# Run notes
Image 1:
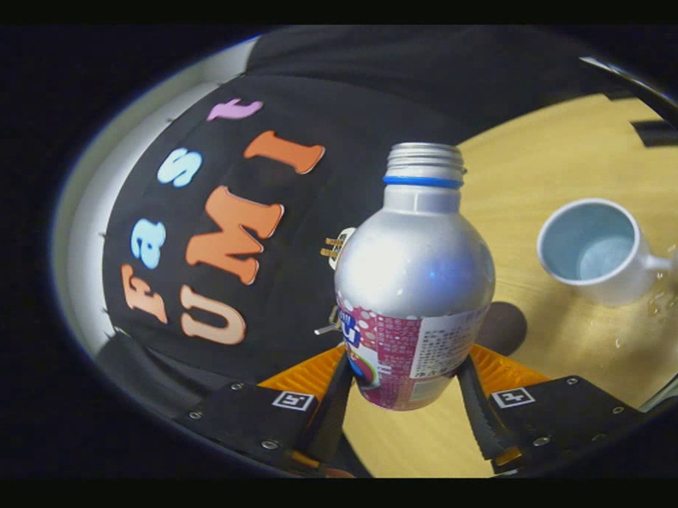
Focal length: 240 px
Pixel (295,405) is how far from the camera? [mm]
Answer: approx. 73 millimeters
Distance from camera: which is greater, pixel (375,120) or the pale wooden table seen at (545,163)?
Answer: pixel (375,120)
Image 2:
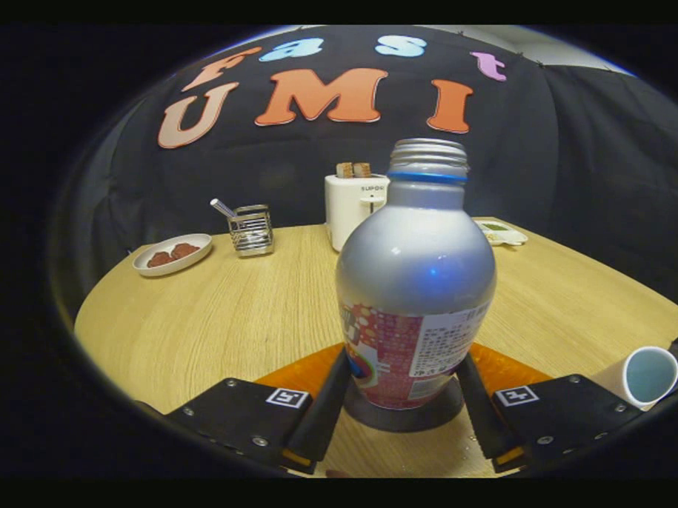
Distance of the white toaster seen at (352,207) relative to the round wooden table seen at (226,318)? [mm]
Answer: approx. 264 millimeters
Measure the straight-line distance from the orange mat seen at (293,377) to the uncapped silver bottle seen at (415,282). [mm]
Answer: approx. 79 millimeters
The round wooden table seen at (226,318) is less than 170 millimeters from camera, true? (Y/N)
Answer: N
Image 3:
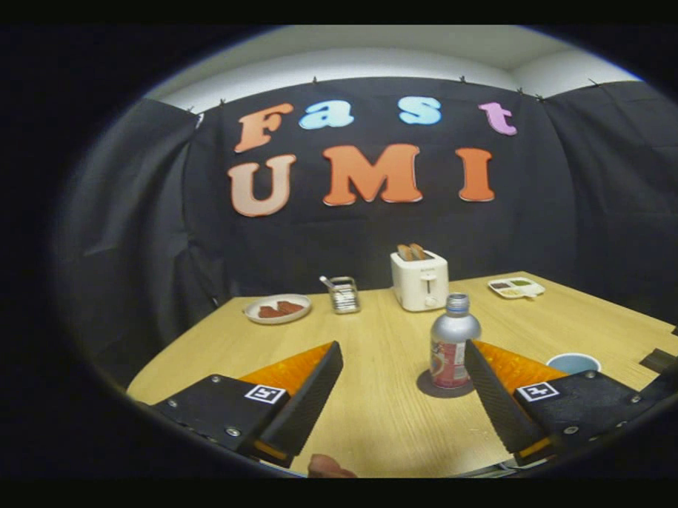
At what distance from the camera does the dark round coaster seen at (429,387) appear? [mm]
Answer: approx. 284 millimeters
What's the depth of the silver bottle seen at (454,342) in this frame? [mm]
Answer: approx. 245 millimeters
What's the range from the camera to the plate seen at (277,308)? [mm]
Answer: approx. 696 millimeters
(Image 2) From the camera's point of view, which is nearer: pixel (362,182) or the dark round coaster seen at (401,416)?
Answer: the dark round coaster seen at (401,416)
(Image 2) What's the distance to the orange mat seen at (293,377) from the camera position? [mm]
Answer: approx. 101 millimeters
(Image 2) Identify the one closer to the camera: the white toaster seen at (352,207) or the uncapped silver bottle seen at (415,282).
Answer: the uncapped silver bottle
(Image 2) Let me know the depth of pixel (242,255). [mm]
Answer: approx. 420 millimeters
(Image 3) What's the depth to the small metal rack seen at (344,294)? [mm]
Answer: approx. 622 millimeters
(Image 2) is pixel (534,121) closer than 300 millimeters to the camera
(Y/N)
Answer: N
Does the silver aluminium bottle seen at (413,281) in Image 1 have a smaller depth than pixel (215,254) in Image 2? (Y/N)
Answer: Y
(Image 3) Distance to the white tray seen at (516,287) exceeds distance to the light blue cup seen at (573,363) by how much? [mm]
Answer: approx. 416 millimeters
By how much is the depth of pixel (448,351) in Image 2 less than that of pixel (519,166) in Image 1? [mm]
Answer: 177 millimeters
